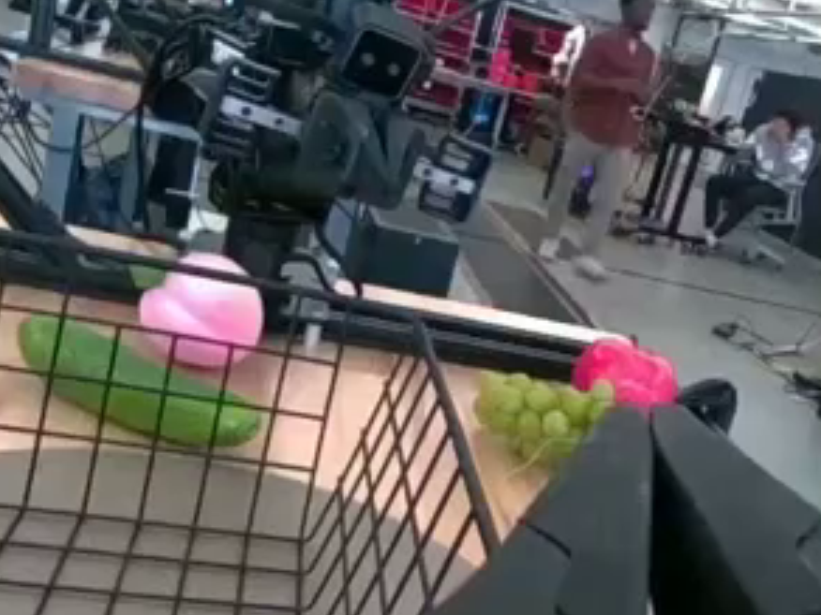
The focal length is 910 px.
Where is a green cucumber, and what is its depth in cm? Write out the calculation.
Pixel: (201, 422)
Opposite edges: (18, 336), (246, 440)
Apparent size = √((246 - 18)² + (440 - 336)²) = 251 px
True size ≈ 15.2 cm
Distance = focal length × true size / apparent size = 910 × 15.2 / 251 = 55.1 cm
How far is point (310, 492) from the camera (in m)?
0.478
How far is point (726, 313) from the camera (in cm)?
560.2
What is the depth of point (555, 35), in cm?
564.1
